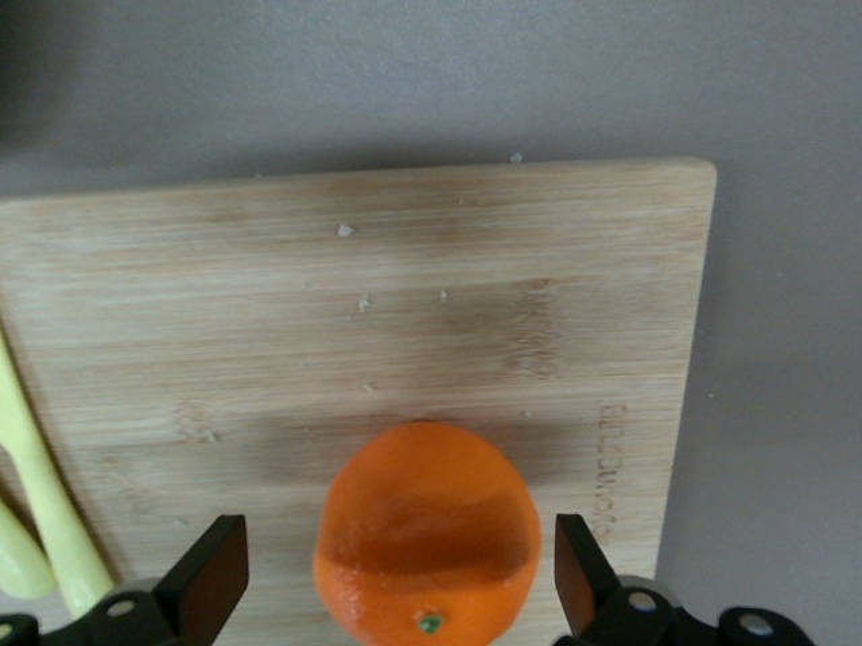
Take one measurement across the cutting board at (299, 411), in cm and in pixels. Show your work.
True span ≈ 23.1 cm
Opposite edges: (40, 420), (682, 399)
Span in the image = √((682 - 40)² + (420 - 399)²) = 642 px
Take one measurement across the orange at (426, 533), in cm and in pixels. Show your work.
True span ≈ 6.8 cm
Opposite edges: (319, 533), (539, 533)
Span in the image = 539 - 319 = 220 px
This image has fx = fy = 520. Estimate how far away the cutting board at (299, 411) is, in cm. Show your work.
Distance from the camera = focal length · true span / span in the image = 520 · 23.1 / 642 = 18.7 cm
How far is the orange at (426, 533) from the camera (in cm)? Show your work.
Distance from the camera = focal length · true span / span in the image = 520 · 6.8 / 220 = 16.1 cm
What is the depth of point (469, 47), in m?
0.155
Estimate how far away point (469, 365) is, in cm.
18.1
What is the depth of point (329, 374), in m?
0.182
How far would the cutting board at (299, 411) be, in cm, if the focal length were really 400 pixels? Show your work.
Distance from the camera = focal length · true span / span in the image = 400 · 23.1 / 642 = 14.4 cm
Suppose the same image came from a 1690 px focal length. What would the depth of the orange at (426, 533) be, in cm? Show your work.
Distance from the camera = focal length · true span / span in the image = 1690 · 6.8 / 220 = 52.2 cm
